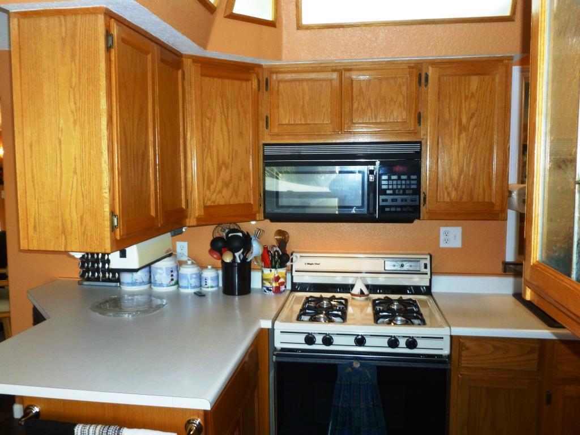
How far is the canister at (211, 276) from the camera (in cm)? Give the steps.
Edge pixels: (210, 265), (210, 291)
Real size ≈ 14.8 cm
Size in the image = 291 − 265 = 26 px
Focal length ≈ 470 px
Distance = focal length × real size / size in the image = 470 × 14.8 / 26 = 267.5 cm
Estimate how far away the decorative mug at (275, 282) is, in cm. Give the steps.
Edge pixels: (273, 268), (273, 294)
Real size ≈ 14.4 cm
Size in the image = 294 − 268 = 26 px
Distance = focal length × real size / size in the image = 470 × 14.4 / 26 = 260.3 cm
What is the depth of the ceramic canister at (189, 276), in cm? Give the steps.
Edge pixels: (189, 260), (189, 292)
Real size ≈ 18.1 cm
Size in the image = 292 − 260 = 32 px
Distance = focal length × real size / size in the image = 470 × 18.1 / 32 = 265.8 cm
